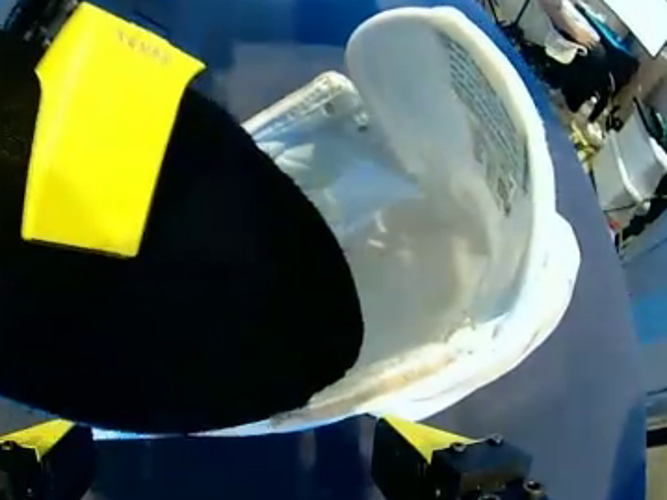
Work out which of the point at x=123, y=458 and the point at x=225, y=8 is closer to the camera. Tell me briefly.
The point at x=123, y=458, by the look of it.
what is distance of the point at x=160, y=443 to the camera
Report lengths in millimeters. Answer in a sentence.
The depth is 154 mm.
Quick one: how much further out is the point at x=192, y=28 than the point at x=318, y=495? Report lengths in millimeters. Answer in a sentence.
I'd say 126 mm.
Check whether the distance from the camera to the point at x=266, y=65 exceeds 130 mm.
Yes
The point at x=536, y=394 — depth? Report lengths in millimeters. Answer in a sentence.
I'd say 221 mm.
